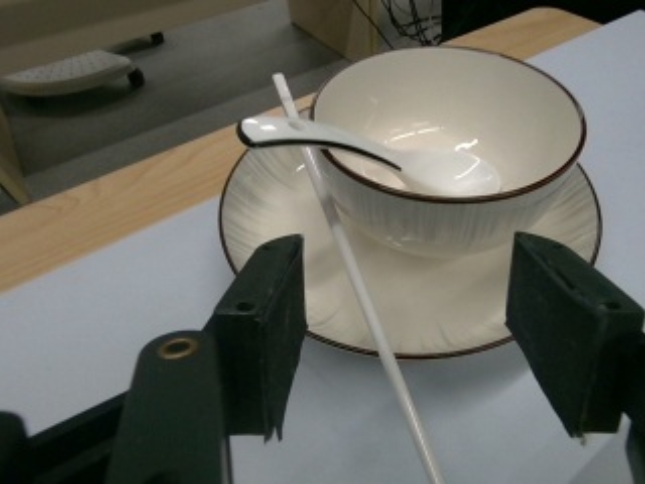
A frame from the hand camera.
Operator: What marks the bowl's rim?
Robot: A thin dark brown line
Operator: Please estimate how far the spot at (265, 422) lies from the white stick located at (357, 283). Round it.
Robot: 4 inches
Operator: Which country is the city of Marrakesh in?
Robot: Marrakesh is in Morocco.
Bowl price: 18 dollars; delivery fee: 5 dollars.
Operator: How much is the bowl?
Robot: 18 dollars
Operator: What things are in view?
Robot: A bowl, a spoon, a plate and a thin white stick are on a table, with dark gripper jaws in front and some cables on the floor behind.
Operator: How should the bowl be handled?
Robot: Take the spoon out first, then grip the bowl gently and keep it level, as it looks breakable.
